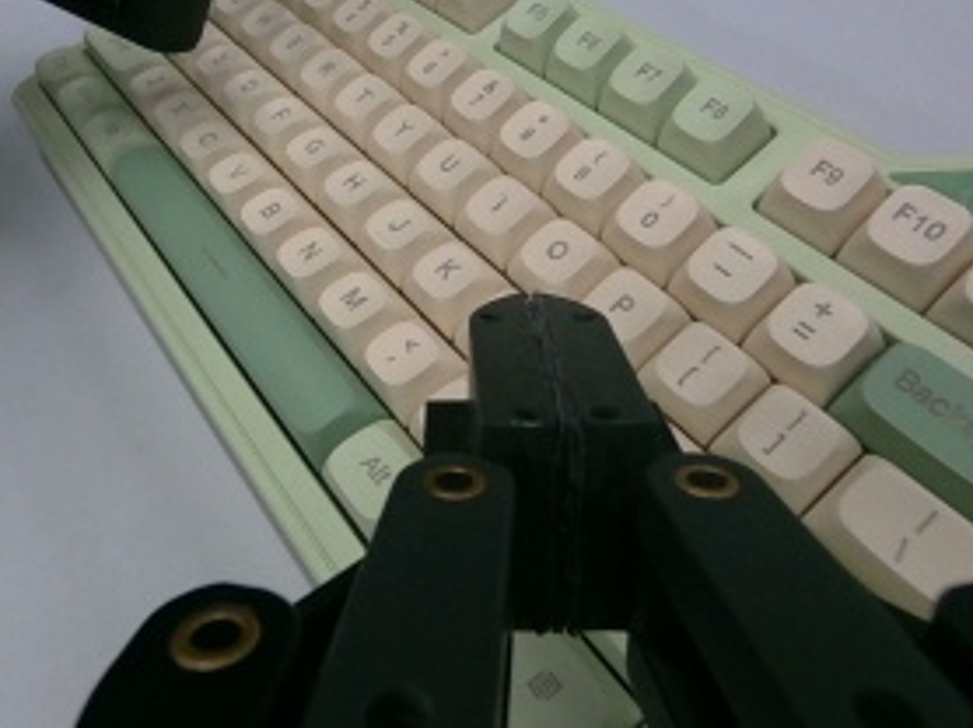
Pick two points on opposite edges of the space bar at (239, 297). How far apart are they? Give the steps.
Real span: about 1.6 cm
Edge pixels: (211, 319), (270, 275)
Span in the image = sqrt((270 - 211)^2 + (319 - 275)^2) = 74 px
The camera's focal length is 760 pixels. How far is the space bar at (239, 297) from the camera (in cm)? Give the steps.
Depth = focal length * real span / span in the image = 760 * 1.6 / 74 = 16.4 cm
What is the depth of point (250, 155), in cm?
19.8
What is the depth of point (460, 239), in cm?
17.5
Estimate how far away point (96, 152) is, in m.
0.218
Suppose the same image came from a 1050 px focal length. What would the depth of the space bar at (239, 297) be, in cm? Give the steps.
Depth = focal length * real span / span in the image = 1050 * 1.6 / 74 = 22.7 cm
